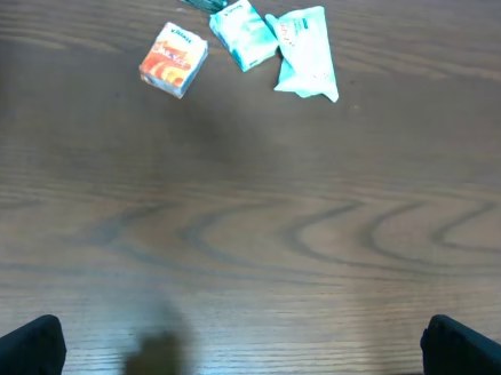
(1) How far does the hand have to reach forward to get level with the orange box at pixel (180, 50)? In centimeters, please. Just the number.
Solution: 38.5
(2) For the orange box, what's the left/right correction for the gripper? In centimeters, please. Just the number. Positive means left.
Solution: 6.7
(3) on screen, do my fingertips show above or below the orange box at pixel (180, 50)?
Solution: below
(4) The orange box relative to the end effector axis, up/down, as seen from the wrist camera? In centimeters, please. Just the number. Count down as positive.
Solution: -4.6
